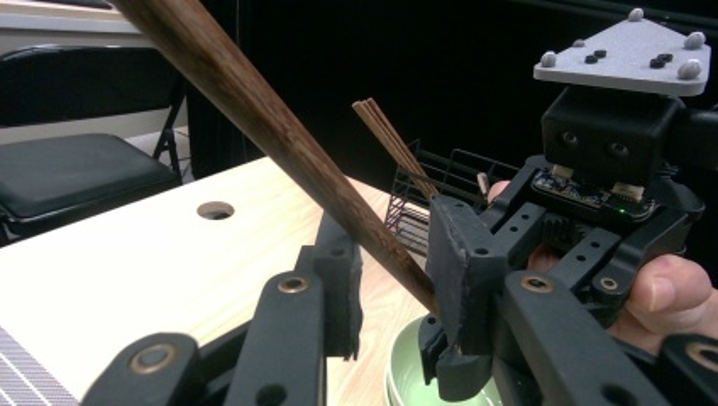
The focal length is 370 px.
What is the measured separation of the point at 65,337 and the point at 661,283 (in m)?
0.41

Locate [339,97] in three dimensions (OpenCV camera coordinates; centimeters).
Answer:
(-7.4, -39.0, 135.8)

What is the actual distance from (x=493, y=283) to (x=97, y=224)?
19.92 inches

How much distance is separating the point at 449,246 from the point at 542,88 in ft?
3.61

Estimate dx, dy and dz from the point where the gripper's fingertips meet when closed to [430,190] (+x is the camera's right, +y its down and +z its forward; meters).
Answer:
(0.078, -0.023, 0.340)

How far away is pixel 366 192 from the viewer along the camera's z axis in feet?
2.15

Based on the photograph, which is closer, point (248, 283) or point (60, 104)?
point (248, 283)

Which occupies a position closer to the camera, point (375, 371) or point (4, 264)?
point (375, 371)

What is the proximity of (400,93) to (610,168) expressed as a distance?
1136mm

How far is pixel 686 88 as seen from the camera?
0.407 feet

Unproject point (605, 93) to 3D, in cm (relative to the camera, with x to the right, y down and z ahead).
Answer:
(10.3, -4.6, 15.2)

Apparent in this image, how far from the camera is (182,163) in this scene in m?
1.63

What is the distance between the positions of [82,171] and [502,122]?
1.17 metres

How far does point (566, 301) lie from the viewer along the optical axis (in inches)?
2.50

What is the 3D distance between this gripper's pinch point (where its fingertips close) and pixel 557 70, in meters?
0.10

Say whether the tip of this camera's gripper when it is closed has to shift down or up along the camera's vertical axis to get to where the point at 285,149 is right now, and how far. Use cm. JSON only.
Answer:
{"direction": "up", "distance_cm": 1.7}

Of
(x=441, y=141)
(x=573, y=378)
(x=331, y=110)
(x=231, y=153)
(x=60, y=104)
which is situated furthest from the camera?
(x=231, y=153)

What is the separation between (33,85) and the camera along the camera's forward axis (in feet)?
2.29

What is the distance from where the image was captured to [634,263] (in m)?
0.13

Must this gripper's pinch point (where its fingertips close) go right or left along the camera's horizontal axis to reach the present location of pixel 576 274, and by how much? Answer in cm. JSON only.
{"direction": "right", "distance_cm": 7.2}

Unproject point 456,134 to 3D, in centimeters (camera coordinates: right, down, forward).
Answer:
(31.1, -22.0, 118.1)

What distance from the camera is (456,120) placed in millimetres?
1167

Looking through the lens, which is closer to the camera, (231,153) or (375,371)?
(375,371)

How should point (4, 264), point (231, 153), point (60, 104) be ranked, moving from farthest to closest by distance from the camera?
1. point (231, 153)
2. point (60, 104)
3. point (4, 264)

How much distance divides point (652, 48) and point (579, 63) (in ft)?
0.09

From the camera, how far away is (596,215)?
0.520ft

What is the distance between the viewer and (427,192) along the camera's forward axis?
0.45 meters
